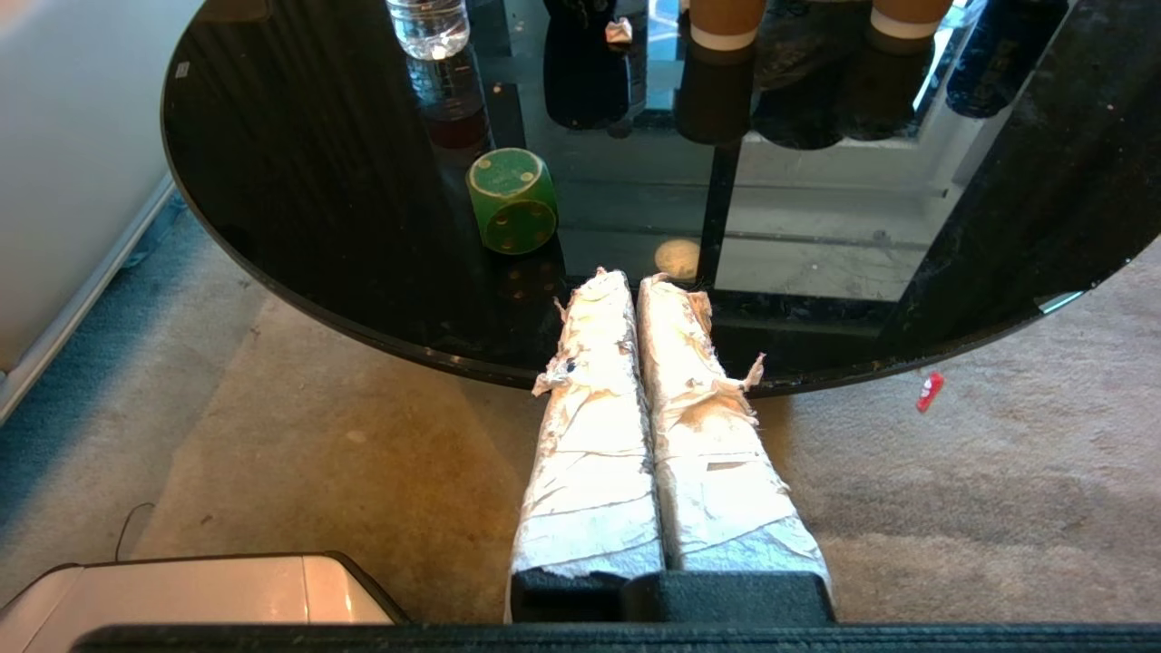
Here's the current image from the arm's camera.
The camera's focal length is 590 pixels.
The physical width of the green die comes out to 2 inches.
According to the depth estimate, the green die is 14 inches from the camera.
